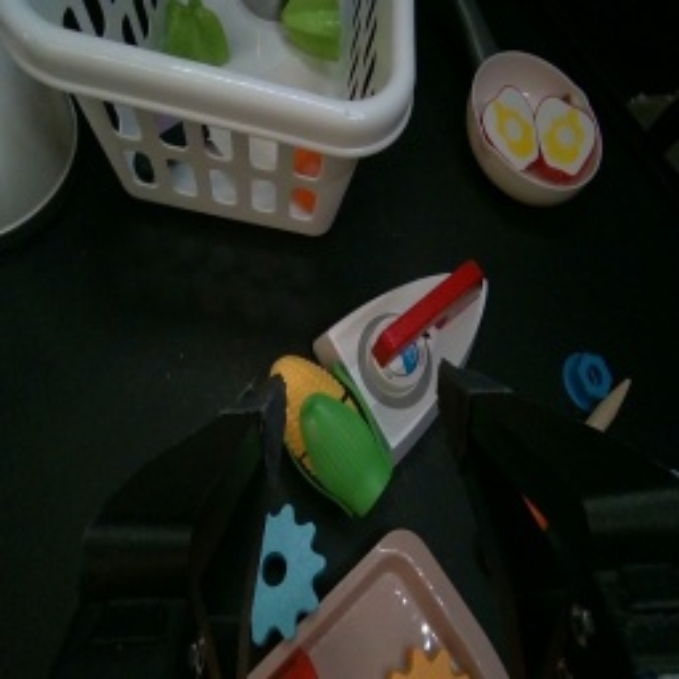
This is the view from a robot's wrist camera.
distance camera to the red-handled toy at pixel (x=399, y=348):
25 cm
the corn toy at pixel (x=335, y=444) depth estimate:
23 cm
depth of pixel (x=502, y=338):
32 cm
